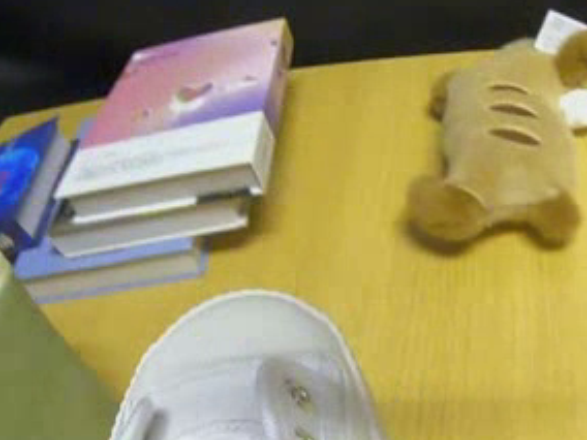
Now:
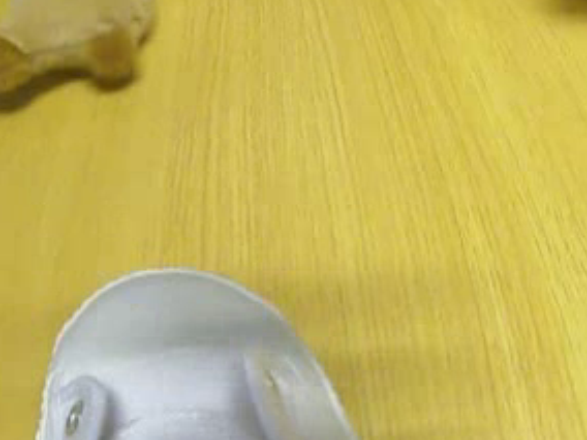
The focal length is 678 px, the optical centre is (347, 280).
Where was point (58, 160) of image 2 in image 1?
[514, 312]
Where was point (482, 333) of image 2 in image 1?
out of view
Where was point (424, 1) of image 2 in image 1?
out of view
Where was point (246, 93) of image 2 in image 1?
out of view
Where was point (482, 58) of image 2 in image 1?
out of view
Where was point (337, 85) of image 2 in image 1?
out of view
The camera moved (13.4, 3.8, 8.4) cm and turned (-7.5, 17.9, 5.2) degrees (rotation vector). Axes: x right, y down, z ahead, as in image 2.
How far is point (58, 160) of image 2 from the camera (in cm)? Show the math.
In image 1: (514, 312)
Lens distortion: too large to triangulate
Depth: about 35.0 cm
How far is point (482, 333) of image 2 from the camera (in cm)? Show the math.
In image 1: out of view, so can't triangulate
Depth: about 27.1 cm
